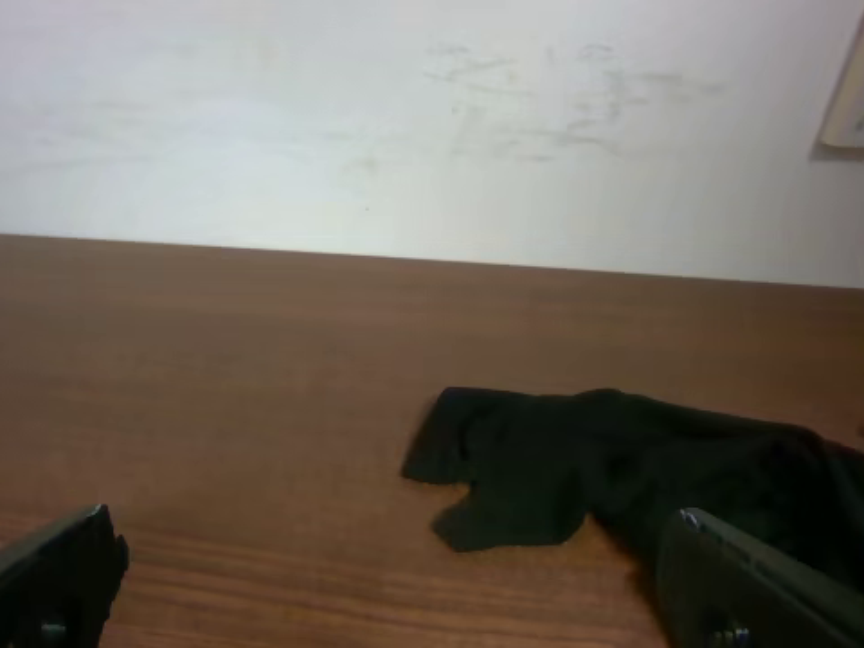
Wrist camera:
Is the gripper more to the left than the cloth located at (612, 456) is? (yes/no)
Yes.

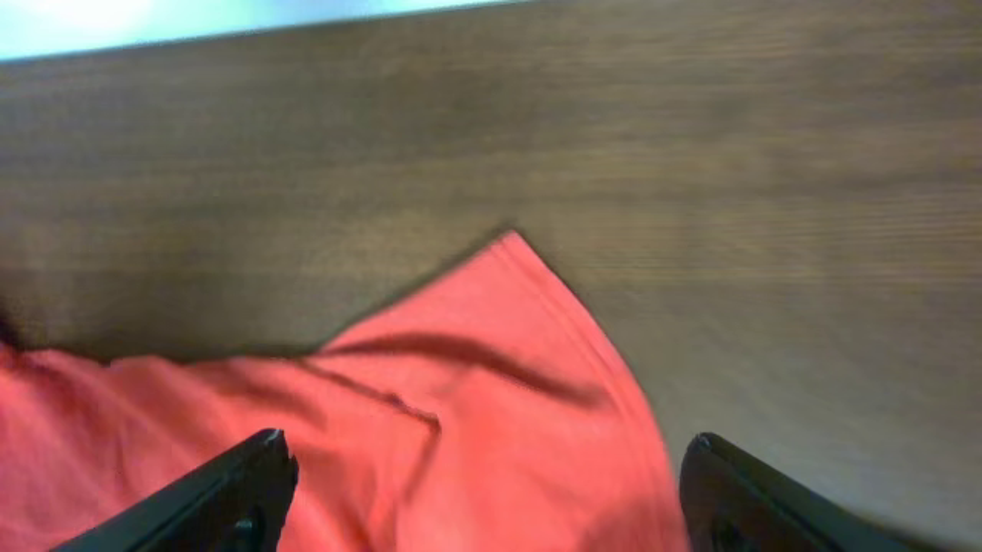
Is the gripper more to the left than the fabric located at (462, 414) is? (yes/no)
No.

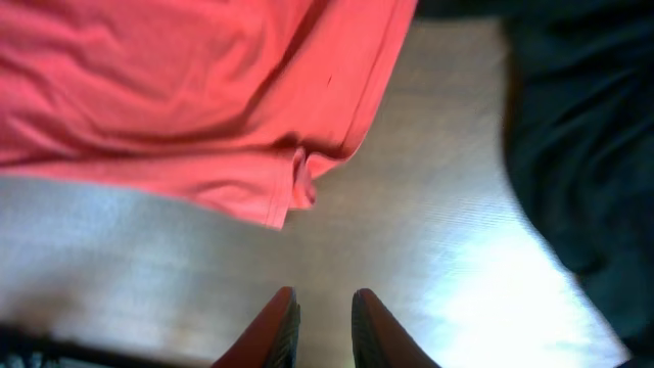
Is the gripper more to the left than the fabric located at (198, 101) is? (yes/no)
No.

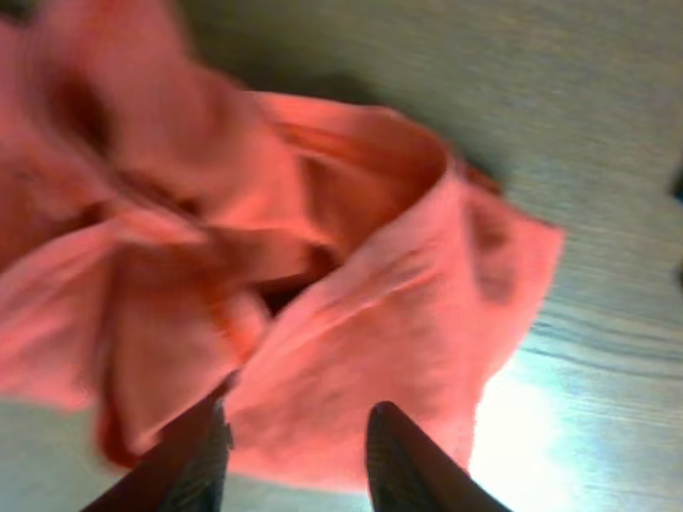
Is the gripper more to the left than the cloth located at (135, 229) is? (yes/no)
No.

